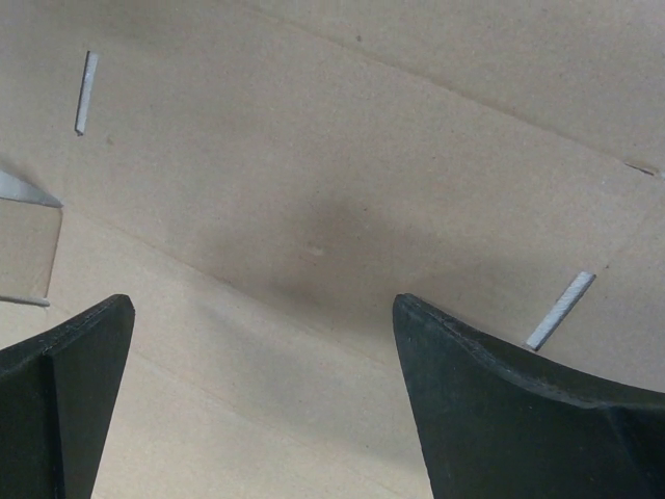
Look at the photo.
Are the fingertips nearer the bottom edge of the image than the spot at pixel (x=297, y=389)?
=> No.
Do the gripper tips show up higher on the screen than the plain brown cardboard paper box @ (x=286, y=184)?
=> No.
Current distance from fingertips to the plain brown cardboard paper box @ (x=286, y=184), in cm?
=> About 4.0 centimeters.
